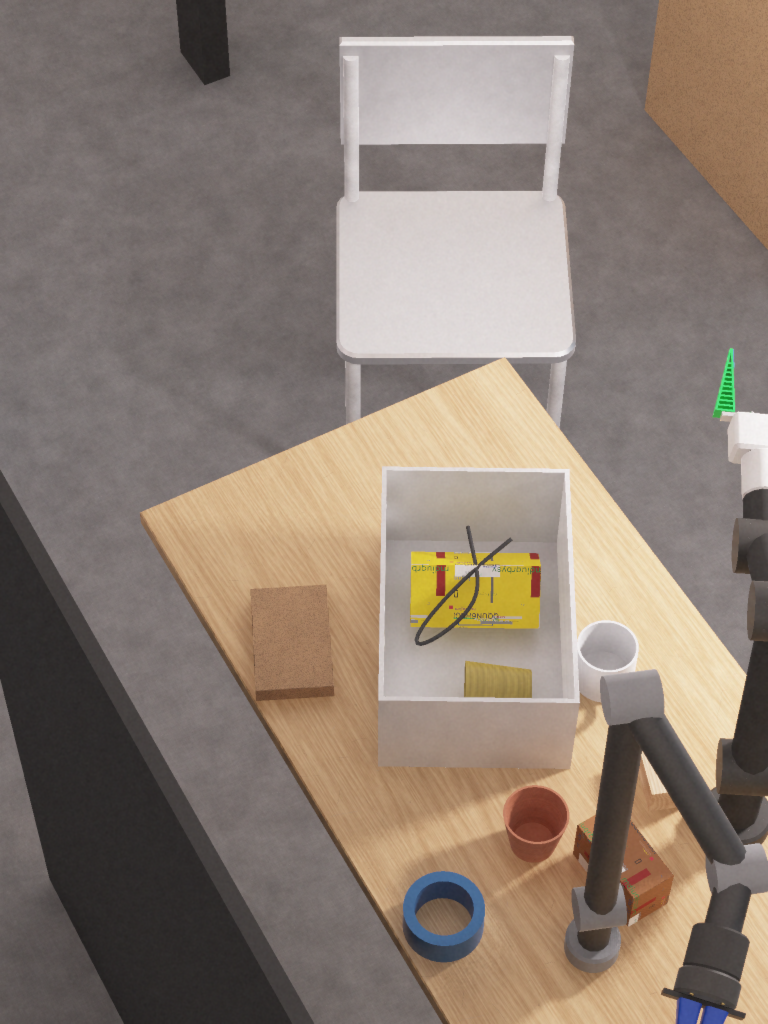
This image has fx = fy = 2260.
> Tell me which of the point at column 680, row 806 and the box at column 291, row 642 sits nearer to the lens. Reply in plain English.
The point at column 680, row 806 is closest.
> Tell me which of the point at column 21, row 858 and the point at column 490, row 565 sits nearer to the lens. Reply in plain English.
The point at column 490, row 565 is closest.
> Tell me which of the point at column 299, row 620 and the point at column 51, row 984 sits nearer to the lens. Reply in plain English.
The point at column 299, row 620 is closest.
